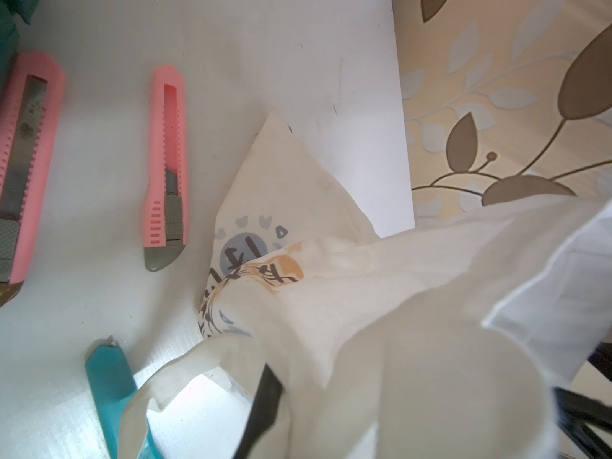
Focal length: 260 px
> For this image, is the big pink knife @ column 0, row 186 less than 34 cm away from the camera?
Yep.
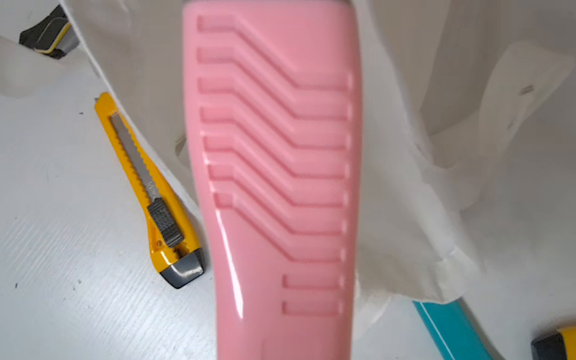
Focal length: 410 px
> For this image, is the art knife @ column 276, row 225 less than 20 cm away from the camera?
Yep.
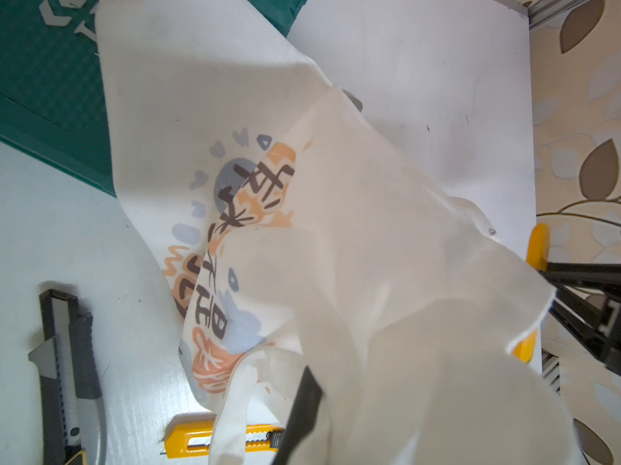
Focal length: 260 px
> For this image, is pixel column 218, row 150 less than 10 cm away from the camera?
Nope.
